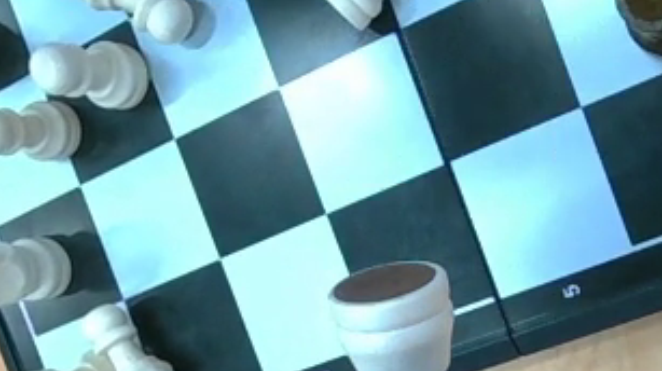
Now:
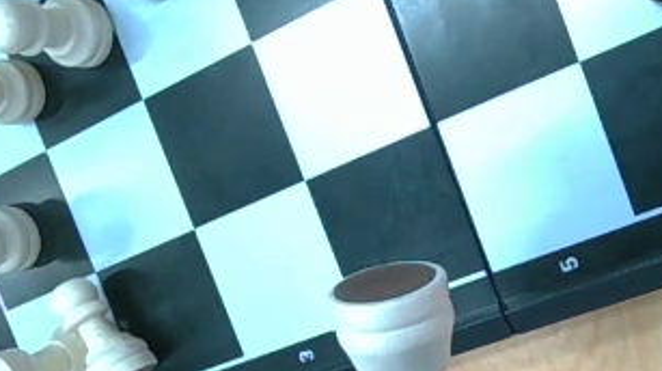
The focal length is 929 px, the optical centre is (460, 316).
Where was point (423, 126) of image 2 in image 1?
[437, 164]
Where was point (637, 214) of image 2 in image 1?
[633, 245]
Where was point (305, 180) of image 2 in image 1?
[326, 213]
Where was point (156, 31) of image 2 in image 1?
[189, 76]
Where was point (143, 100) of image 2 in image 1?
[175, 139]
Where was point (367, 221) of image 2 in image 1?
[384, 251]
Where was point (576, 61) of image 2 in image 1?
[578, 106]
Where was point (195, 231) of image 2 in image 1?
[220, 261]
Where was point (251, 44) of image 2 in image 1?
[278, 89]
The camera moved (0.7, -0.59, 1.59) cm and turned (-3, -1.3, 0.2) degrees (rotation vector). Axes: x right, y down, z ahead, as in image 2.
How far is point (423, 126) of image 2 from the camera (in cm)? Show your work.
In image 1: (437, 164)
Lens distortion: small
Corrected for the turn = (437, 164) rotated by (3, 1.3, -0.2) degrees = (457, 114)
Disparity in x = 457 - 423 = 34 px
Pixels from centre = 457 - 460 = -3 px
Depth = (focal length · move right - pixels from centre · move ahead) / disparity = (929 · 0.7 - (-3) · 1.59) / 34 = (650.3 - (-4.77)) / 34 = 655.07 / 34 = 19.3 cm
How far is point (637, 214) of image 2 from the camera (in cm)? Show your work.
In image 1: (633, 245)
Lens distortion: small
Corrected for the turn = (633, 245) rotated by (3, 1.3, -0.2) degrees = (656, 195)
Disparity in x = 656 - 637 = 19 px
Pixels from centre = 656 - 460 = 196 px
Depth = (focal length · move right - pixels from centre · move ahead) / disparity = (929 · 0.7 - 196 · 1.59) / 19 = (650.3 - 311.64) / 19 = 338.66 / 19 = 17.8 cm
